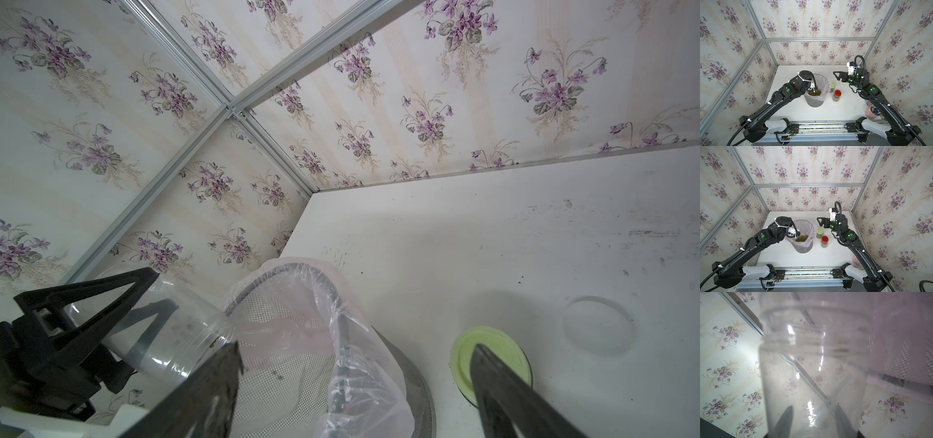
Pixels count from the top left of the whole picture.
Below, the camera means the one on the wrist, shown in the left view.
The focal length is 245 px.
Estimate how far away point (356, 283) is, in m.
0.587
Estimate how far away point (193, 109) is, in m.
0.688
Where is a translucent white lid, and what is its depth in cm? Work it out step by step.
Position in the image: (598, 326)
Opposite edges: (593, 354), (604, 298)
Apparent span = √((604 − 593)² + (354 − 298)²) = 57 px
Real span ≈ 7.3 cm
Depth = focal length × real span ÷ apparent span = 245 × 7.3 ÷ 57 = 31.4 cm
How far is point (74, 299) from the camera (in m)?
0.204
